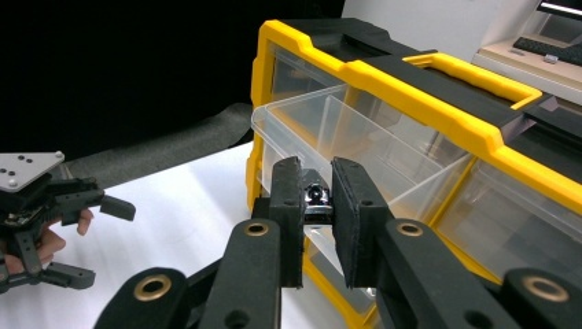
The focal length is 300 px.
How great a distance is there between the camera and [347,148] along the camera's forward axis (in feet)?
0.863

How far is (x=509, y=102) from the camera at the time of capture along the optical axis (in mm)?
282

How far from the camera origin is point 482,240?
0.223 metres

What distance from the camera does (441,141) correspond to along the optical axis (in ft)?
0.759

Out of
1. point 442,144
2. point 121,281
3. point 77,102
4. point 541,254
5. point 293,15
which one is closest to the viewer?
point 541,254

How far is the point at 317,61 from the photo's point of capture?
0.284m

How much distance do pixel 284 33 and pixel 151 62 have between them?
1268 millimetres

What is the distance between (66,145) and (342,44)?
147.6 cm

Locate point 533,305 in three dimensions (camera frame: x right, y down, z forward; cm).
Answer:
(4.1, 2.4, 5.0)

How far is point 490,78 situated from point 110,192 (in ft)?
1.873

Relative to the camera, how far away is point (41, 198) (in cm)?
31.1

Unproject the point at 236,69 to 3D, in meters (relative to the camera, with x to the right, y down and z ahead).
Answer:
(-0.308, -0.546, 1.711)

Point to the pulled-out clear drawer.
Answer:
(336,137)

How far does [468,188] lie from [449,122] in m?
0.052

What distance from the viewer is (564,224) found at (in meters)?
0.175

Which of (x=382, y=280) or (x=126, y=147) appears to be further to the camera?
(x=126, y=147)

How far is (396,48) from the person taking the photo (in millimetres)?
321

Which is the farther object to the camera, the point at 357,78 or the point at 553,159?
the point at 357,78
